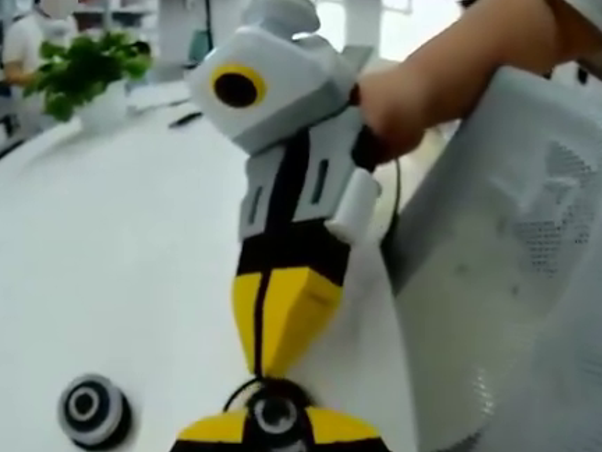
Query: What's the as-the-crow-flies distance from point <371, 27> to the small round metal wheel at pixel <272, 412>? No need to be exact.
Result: around 530 cm
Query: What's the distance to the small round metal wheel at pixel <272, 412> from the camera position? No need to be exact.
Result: around 11 cm
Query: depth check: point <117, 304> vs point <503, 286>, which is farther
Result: point <117, 304>
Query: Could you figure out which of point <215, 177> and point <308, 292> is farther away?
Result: point <215, 177>
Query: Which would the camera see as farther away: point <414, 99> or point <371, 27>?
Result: point <371, 27>
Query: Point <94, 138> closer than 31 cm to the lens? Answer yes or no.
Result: no
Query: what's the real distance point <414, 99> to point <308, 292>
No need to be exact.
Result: around 15 cm
